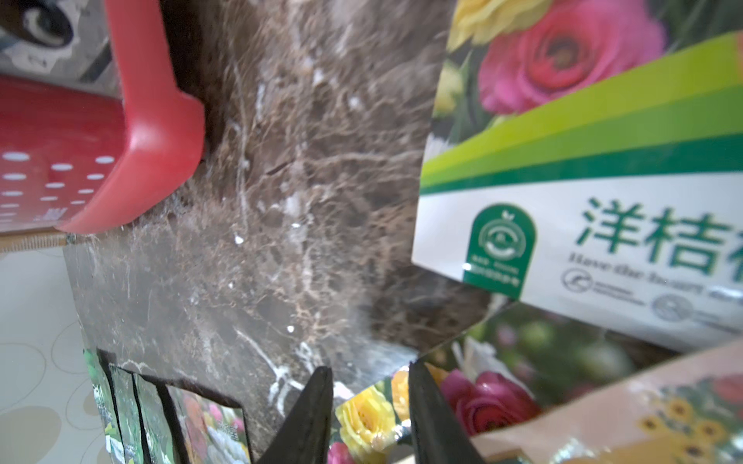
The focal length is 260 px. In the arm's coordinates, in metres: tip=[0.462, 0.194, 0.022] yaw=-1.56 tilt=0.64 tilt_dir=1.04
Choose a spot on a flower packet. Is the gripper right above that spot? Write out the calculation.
Flower packet: pixel (213, 424)
Where the gripper would land: (386, 361)
Gap right in the picture ≈ -0.149 m
Gap up in the picture ≈ -0.103 m
Picture right, in the arm's axes = (cos(yaw), sin(yaw)) = (cos(-1.56), sin(-1.56)) = (0.011, -1.000)
Picture up, in the arm's axes = (-sin(yaw), cos(yaw)) = (1.000, 0.011)
Move = gap right × picture right + gap up × picture up = -0.149 × (0.011, -1.000) + (-0.103) × (1.000, 0.011) = (-0.105, 0.148) m
Goal = tip + move = (0.462, 0.194) + (-0.105, 0.148) = (0.357, 0.342) m
Distance to move = √((-0.105)² + 0.148²) = 0.181 m
Lined up (within 0.02 m)? 0.181 ≥ 0.02, so no
